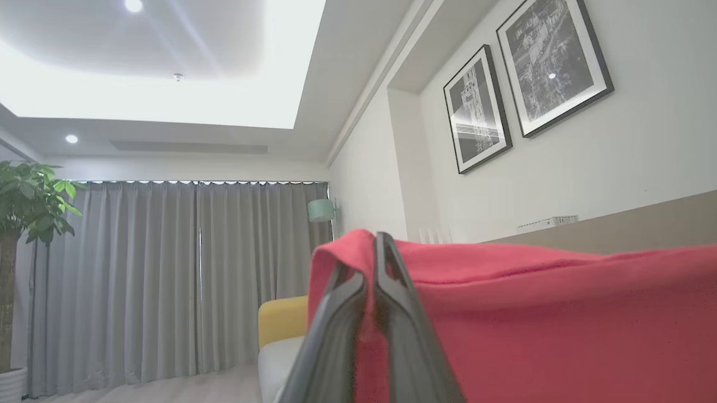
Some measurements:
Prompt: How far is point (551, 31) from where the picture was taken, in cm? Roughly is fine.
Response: Around 130 centimetres

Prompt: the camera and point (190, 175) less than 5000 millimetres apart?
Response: Yes

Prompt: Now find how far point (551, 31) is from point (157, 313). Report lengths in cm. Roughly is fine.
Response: Around 379 centimetres

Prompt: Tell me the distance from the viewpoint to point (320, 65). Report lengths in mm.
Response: Around 2318 millimetres

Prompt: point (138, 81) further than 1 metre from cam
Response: Yes

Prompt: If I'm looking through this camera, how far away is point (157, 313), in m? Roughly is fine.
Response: Around 3.01 metres

